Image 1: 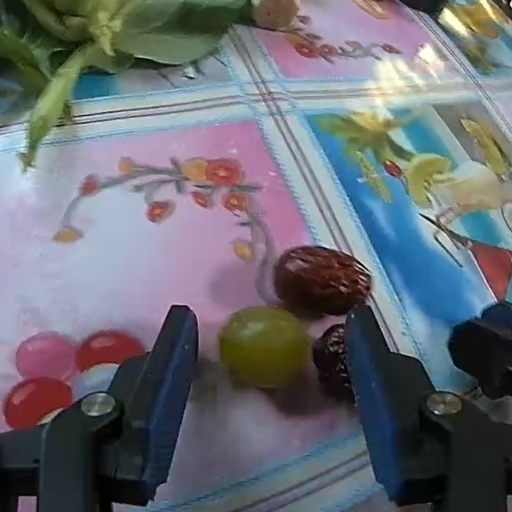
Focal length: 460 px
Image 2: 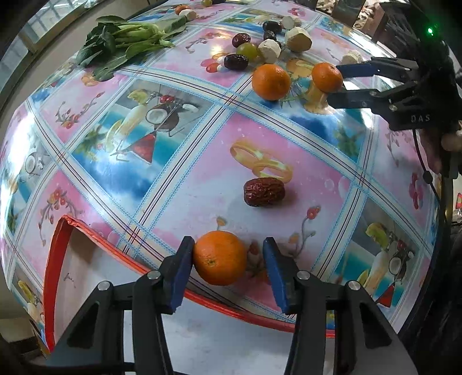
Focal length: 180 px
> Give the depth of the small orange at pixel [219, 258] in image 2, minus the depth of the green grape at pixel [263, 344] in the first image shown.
-0.020 meters
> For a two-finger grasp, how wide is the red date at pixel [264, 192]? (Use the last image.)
0.019 meters
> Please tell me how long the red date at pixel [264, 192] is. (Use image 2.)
0.028 meters
